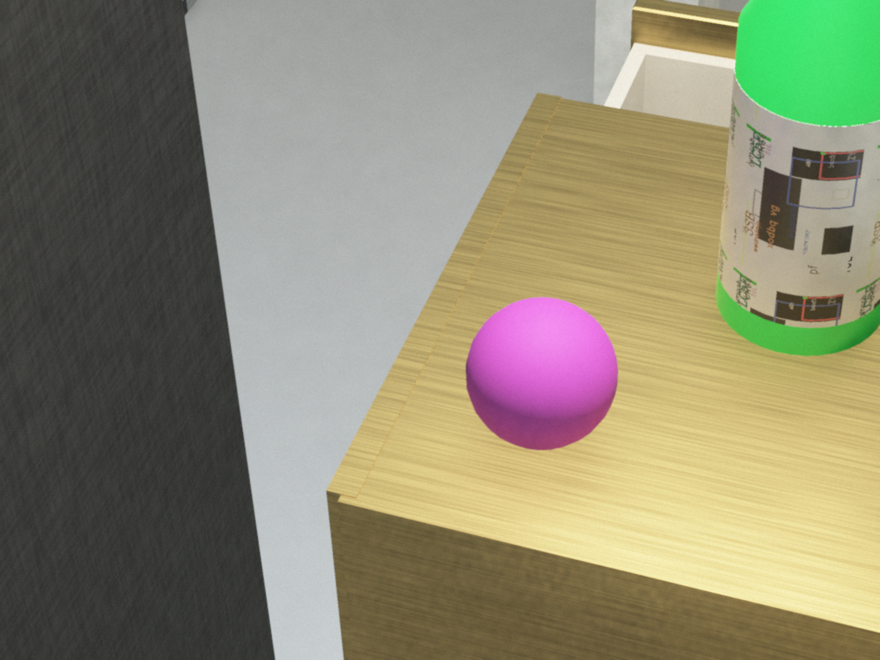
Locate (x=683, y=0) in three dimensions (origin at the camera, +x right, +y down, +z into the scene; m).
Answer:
(0.350, -0.474, 2.822)

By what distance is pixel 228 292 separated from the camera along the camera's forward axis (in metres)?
2.718

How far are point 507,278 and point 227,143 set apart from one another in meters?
2.203

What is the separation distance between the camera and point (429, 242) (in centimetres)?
278.5

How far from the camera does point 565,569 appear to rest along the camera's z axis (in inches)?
27.78

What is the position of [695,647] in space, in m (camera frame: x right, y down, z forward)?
(0.093, 0.115, 0.710)

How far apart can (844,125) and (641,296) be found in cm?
13.5

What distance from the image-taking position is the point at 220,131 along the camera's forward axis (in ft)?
9.831

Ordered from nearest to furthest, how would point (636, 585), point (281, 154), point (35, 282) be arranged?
point (636, 585) → point (35, 282) → point (281, 154)

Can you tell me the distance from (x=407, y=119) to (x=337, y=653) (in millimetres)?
1029

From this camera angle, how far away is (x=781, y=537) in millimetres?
704

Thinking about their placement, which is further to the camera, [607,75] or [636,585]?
[607,75]

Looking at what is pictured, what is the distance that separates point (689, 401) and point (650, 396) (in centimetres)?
1.5

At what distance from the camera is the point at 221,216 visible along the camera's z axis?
2843 mm

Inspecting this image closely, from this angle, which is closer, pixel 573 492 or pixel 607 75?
pixel 573 492

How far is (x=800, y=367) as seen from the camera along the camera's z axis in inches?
30.29

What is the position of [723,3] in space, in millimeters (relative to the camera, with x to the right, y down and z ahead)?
(465, -535, 3214)

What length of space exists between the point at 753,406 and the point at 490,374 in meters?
0.112

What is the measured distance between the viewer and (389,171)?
9.548 feet

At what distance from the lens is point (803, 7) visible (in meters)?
0.685

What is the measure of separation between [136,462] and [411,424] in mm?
837

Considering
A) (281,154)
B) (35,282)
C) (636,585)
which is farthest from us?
(281,154)
